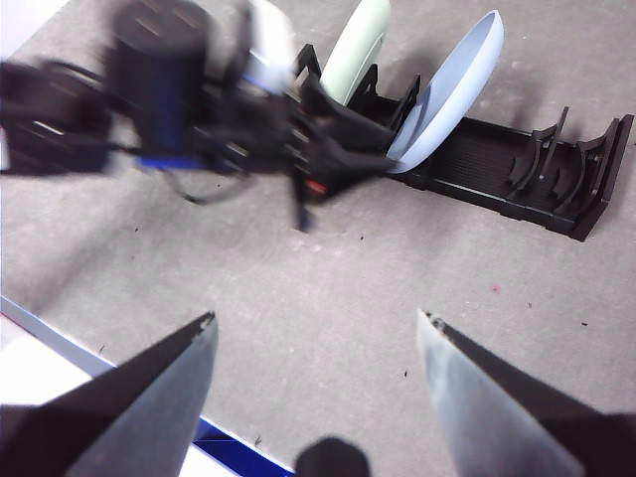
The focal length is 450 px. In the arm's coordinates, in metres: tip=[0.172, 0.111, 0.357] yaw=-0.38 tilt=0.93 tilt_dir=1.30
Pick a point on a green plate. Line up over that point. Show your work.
Green plate: pixel (363, 41)
Where the gripper would land: (372, 453)
Gap right in the picture ≈ 0.014 m, ignoring height (the point only appears left of the landing spot because of the viewpoint)
Gap up in the picture ≈ 0.351 m
Picture right, in the arm's axes = (cos(yaw), sin(yaw)) = (cos(-0.38), sin(-0.38)) = (0.929, -0.371)
Picture up, in the arm's axes = (-sin(yaw), cos(yaw)) = (0.371, 0.929)
Move = gap right × picture right + gap up × picture up = 0.014 × (0.929, -0.371) + 0.351 × (0.371, 0.929) = (0.143, 0.321) m
Goal = tip + move = (0.172, 0.111) + (0.143, 0.321) = (0.315, 0.432) m
Distance to move = √(0.143² + 0.321²) = 0.351 m
Lined up before moving (within 0.02 m)? 0.351 ≥ 0.02, so no
